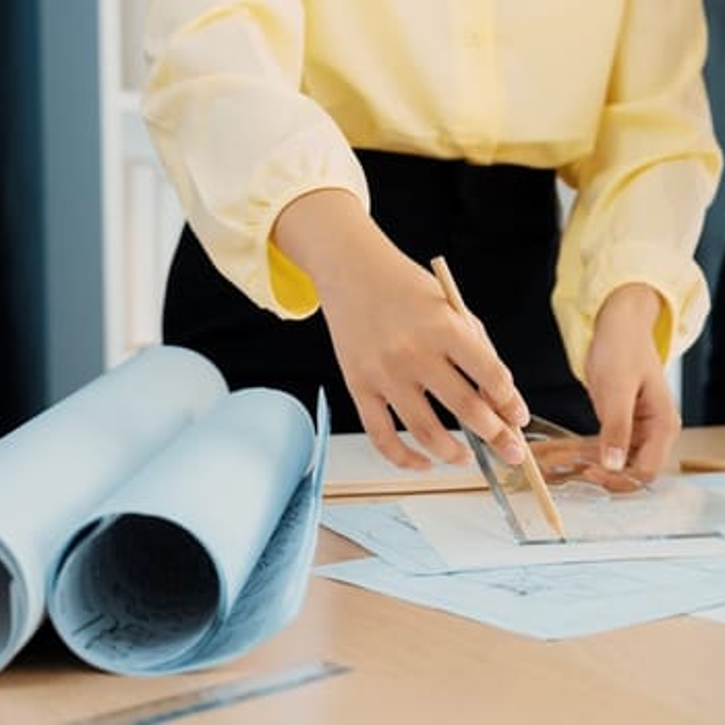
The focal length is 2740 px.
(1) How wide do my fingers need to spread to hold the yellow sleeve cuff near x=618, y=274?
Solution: Probably around 0.3 ft.
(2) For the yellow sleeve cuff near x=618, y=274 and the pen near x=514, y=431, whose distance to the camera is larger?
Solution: Probably the yellow sleeve cuff.
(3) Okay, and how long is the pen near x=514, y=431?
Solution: 0.6 ft or so.
